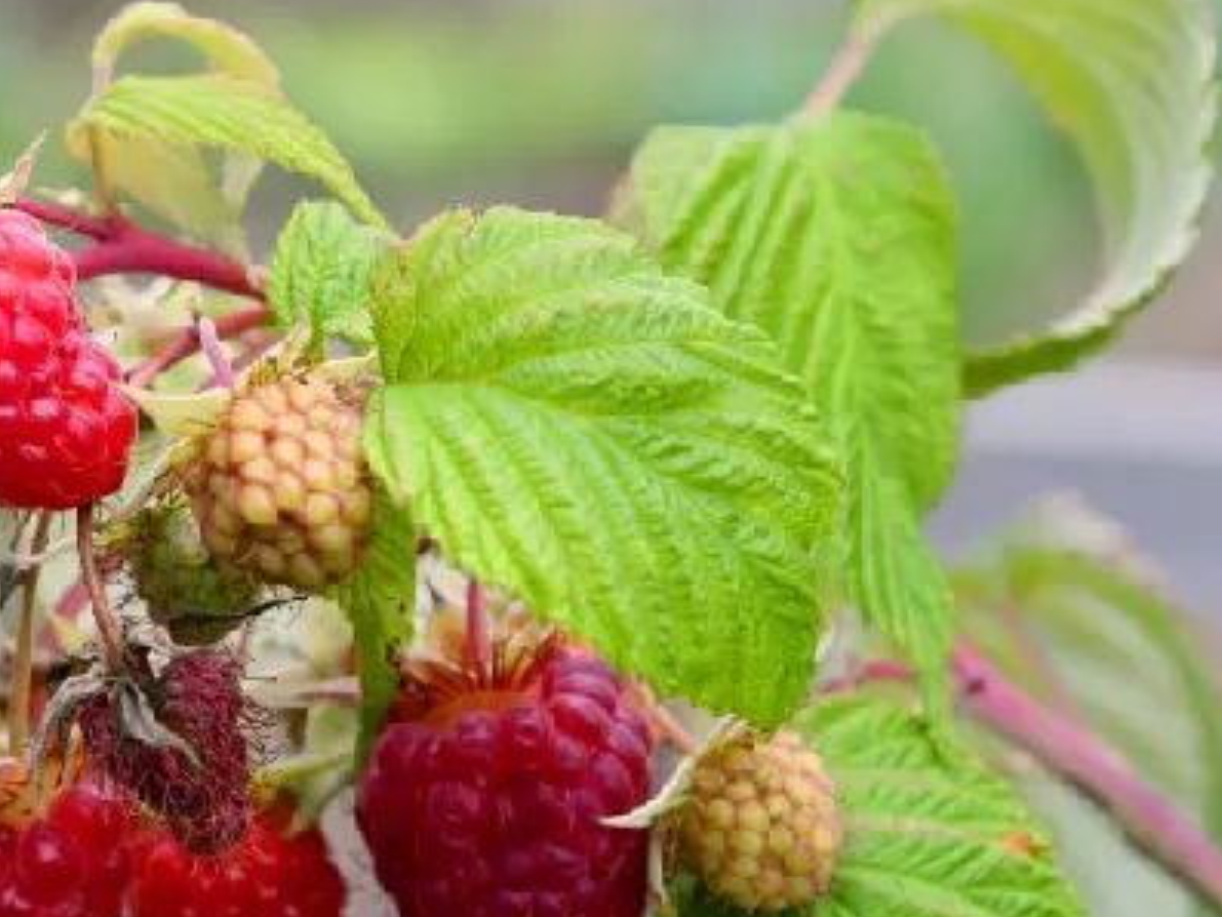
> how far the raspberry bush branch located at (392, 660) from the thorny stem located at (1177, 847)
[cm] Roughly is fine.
9 cm
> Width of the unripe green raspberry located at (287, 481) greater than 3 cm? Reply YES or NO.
NO
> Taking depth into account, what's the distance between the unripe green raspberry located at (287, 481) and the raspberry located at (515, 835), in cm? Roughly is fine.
3 cm
